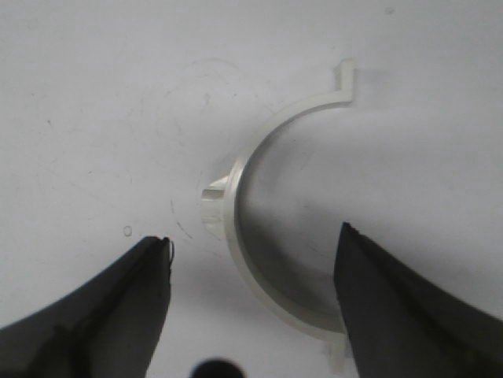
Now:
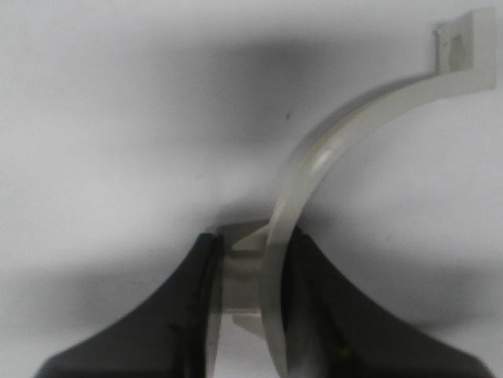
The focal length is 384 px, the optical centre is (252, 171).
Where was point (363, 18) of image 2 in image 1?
out of view
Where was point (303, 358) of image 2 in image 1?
on the gripper
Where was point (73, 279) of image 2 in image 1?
out of view
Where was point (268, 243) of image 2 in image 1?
moved
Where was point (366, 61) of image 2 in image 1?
out of view
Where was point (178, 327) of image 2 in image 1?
on the gripper
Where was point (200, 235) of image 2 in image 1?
on the gripper
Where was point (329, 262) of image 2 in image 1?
on the gripper
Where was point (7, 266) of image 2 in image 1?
out of view
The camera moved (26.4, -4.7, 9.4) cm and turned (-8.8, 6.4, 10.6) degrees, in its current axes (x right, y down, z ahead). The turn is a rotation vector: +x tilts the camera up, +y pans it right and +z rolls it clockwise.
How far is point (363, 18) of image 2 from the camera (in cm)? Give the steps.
Same point in image 1: out of view, so can't triangulate
Depth by eye ≈ 11.8 cm
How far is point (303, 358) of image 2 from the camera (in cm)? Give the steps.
Same point in image 1: it moves with the camera, so can't triangulate
Depth by eye ≈ 8.8 cm
